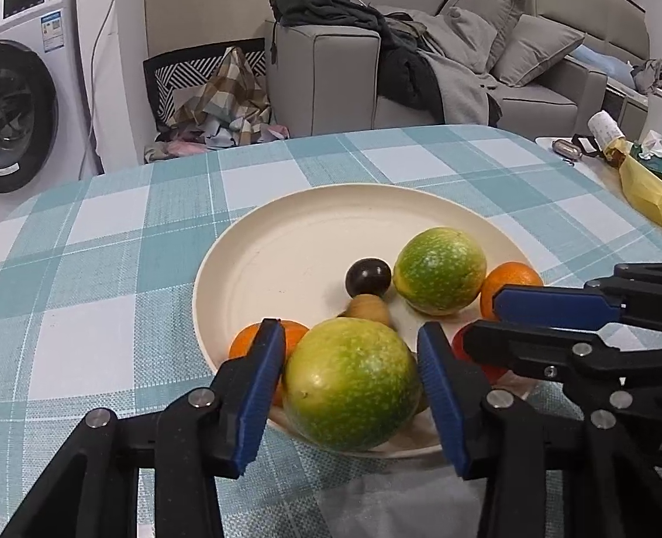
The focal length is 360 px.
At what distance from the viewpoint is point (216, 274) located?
199 mm

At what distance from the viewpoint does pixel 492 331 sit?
12.1 centimetres

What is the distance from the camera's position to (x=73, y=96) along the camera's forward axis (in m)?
0.694

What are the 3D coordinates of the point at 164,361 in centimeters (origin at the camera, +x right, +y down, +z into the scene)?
(-9.0, 5.1, 17.6)

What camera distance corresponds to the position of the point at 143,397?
15.8cm

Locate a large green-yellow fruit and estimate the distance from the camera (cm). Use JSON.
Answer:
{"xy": [349, 383], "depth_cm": 10.2}

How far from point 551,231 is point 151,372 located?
0.314m

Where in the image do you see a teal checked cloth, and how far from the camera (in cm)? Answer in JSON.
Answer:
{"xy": [86, 313], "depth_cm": 19.4}

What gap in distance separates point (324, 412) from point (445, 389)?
0.038m

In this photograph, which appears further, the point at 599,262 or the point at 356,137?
the point at 356,137

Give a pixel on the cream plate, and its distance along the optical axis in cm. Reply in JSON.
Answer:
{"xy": [244, 243], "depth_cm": 22.3}

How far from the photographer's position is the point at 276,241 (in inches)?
9.28

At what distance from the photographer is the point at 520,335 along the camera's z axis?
0.113 metres

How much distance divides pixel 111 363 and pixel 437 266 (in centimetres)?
18.3

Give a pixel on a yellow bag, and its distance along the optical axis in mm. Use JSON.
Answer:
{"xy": [653, 190], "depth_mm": 416}

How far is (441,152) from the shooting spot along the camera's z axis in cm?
37.1

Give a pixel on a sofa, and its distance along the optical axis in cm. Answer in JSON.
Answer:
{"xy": [531, 107], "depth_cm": 101.7}

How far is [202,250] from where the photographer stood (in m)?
0.245

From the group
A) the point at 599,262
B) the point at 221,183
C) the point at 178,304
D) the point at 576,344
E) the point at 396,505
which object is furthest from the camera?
the point at 221,183

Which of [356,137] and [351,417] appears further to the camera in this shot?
[356,137]

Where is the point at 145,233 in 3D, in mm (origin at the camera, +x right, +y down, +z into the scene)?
(-148, -25, 257)

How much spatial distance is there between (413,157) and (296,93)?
706mm
